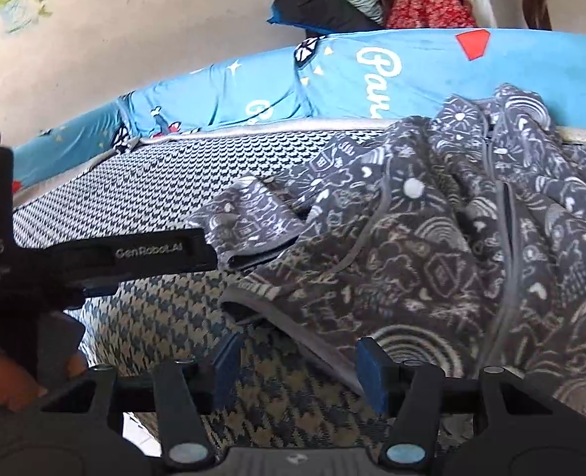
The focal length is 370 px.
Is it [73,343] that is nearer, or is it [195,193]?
[73,343]

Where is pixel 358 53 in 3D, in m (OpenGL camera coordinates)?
(0.118, 0.337, -0.609)

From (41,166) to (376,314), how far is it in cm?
105.1

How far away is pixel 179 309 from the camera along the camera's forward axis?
0.311m

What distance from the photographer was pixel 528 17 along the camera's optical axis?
4.705ft

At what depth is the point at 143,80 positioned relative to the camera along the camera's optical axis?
1.480 meters

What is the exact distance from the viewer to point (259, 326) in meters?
0.267

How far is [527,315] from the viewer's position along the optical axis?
185mm

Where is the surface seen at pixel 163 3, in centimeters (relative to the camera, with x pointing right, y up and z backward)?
(-61.0, 111.7, -141.6)

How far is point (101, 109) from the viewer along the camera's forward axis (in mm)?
1018

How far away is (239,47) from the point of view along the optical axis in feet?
5.688

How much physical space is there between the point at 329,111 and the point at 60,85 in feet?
4.138

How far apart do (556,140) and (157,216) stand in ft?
1.880

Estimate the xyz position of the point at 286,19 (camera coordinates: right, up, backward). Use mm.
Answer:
(-33, 1036, -1535)

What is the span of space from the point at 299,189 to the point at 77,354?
339 millimetres

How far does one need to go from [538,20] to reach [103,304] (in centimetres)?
224.3

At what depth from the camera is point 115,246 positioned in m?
0.161

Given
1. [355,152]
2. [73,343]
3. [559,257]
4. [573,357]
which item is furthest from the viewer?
[355,152]

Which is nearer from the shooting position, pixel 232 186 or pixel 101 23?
pixel 232 186

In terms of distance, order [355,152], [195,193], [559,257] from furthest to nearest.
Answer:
[195,193] → [355,152] → [559,257]

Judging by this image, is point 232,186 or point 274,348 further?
point 232,186

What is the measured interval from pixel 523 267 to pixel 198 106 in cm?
86.5

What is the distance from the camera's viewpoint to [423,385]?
7.7cm
